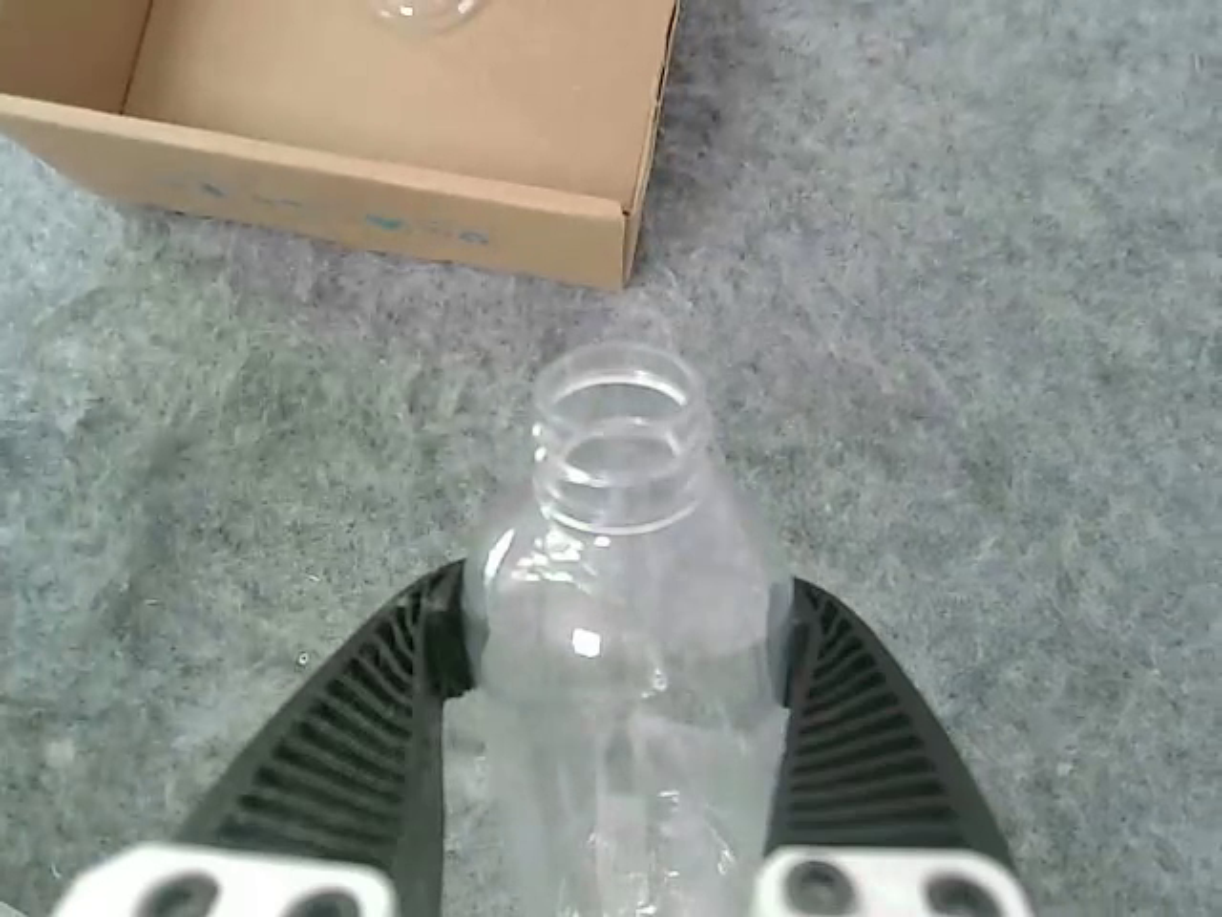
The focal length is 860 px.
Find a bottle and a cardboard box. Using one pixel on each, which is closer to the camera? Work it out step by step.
Bottle: at (663, 639), depth ≈ 12.8 cm
Cardboard box: at (489, 144), depth ≈ 26.1 cm
Compare the depths: 12.8 < 26.1
Closer: bottle
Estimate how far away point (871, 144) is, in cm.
26.2
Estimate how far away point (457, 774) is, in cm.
23.2
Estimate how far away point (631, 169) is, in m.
0.259
